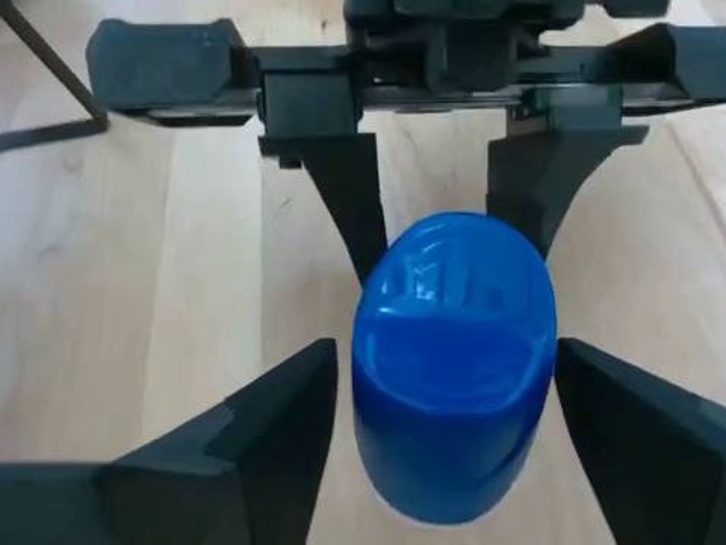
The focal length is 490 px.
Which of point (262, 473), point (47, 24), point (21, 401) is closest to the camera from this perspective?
point (262, 473)

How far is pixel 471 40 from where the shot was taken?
0.127 metres

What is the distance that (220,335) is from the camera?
199mm

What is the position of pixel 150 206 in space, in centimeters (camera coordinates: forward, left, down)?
(23.7, 9.8, -3.1)

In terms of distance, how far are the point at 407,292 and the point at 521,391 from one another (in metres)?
0.030

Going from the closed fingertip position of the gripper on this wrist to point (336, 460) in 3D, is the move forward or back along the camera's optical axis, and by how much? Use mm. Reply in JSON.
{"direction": "forward", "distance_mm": 61}

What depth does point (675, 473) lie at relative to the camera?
0.063 metres

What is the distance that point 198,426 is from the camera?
0.069 metres

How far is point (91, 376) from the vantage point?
7.89 inches

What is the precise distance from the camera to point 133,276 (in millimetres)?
220

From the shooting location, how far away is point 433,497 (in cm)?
10.1

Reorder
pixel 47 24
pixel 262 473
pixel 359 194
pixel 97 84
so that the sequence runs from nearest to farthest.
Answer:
pixel 262 473
pixel 97 84
pixel 359 194
pixel 47 24

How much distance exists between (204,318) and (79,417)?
57 mm

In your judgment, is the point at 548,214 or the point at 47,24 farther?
the point at 47,24

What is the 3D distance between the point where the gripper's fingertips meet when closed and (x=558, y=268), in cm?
10.0

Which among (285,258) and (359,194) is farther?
(285,258)

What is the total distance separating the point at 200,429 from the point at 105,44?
3.70 inches

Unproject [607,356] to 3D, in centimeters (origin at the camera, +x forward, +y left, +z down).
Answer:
(9.0, -4.7, 1.6)

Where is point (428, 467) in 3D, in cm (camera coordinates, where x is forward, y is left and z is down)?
(9.5, -1.3, 3.8)

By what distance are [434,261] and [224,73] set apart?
67 mm

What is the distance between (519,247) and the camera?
105mm

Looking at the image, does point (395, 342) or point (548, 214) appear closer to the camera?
point (395, 342)

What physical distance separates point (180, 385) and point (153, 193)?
98 mm

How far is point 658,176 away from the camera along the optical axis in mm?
198

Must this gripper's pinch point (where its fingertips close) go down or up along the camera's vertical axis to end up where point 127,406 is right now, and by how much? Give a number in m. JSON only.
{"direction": "down", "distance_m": 0.031}

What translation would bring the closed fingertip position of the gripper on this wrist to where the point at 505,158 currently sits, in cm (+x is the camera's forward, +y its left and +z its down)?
(5.5, -2.9, -5.9)

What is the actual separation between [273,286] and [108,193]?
104 millimetres
